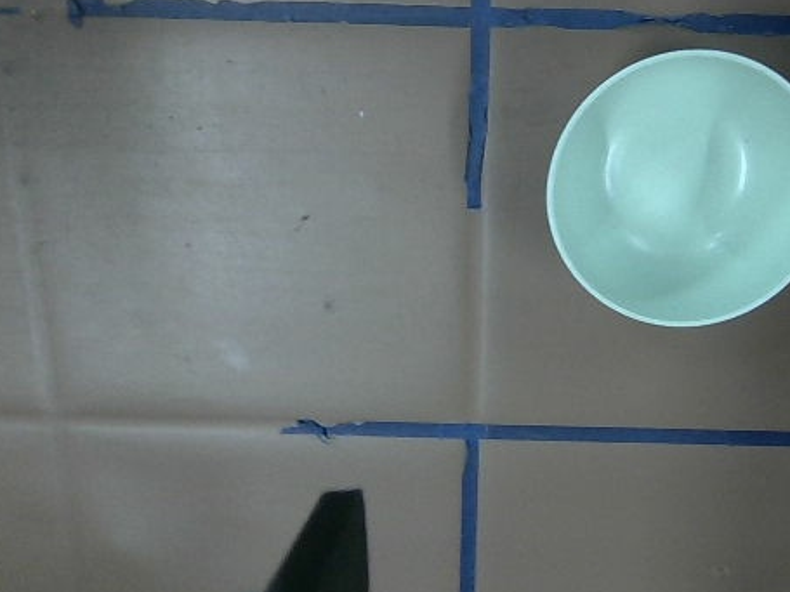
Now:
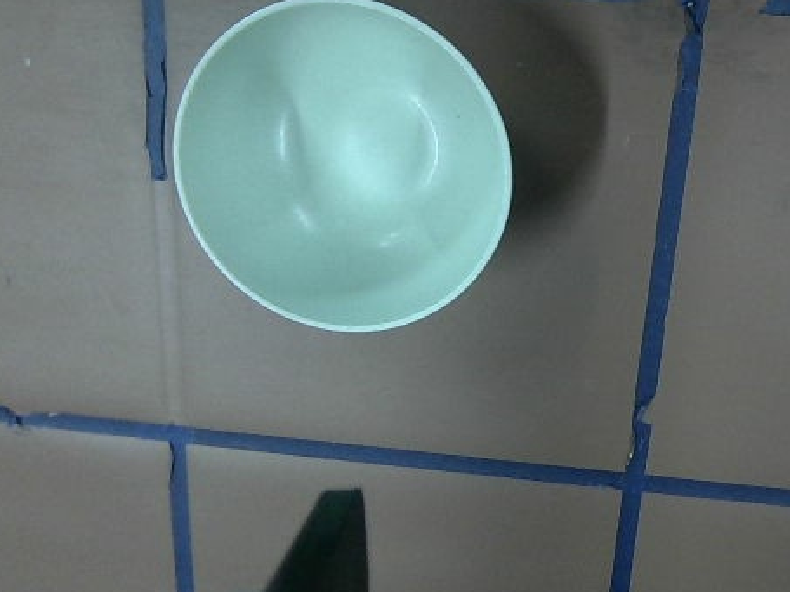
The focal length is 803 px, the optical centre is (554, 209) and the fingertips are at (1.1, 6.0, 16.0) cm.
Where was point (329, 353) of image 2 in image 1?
[616, 350]
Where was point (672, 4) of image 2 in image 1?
out of view
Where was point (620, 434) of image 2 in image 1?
out of view
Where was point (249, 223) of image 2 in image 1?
[583, 238]
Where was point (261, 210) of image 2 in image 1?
[592, 230]
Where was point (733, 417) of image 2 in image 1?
out of view
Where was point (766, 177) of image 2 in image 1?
out of view
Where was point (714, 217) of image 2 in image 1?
out of view
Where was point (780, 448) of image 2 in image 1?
out of view
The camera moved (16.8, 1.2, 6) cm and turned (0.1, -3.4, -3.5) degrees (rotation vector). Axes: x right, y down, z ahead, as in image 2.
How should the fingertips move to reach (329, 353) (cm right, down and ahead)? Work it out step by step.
Match in image 1: (616, 350)
Lens distortion: small
Corrected for the turn = (616, 350) rotated by (-0.1, 3.4, 3.5) degrees = (655, 357)
Shift in x = 655 - 329 = 326 px
Pixels from centre = 655 - 554 = 101 px
Depth = (focal length * move right - pixels from centre * move ahead) / shift = (803 * 16.8 - 101 * 6) / 326 = (13490.4 - 606) / 326 = 12884.4 / 326 = 39.5 cm
Right of the camera = (x - centre x) * depth / focal length = (329 - 554) * 39.5 / 803 = -11.1 cm
Down from the camera = (y - centre y) * depth / focal length = (353 - 209) * 39.5 / 803 = 7.1 cm
Offset = (right, down, depth) - fingertips = (-11.1, 7.1, 39.5) - (1.1, 6.0, 16.0) = (-12.2, 1.1, 23.5) cm
Between the fingers? no
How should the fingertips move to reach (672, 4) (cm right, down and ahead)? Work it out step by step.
Match in image 1: out of view, so can't triangulate
Depth by eye ~ 33.9 cm
Right of the camera = (x - centre x) * depth / focal length = (672 - 554) * 33.9 / 803 = 5.0 cm
Down from the camera = (y - centre y) * depth / focal length = (4 - 209) * 33.9 / 803 = -8.7 cm
Offset = (right, down, depth) - fingertips = (5.0, -8.7, 33.9) - (1.1, 6.0, 16.0) = (3.9, -14.7, 17.9) cm
Between the fingers? no
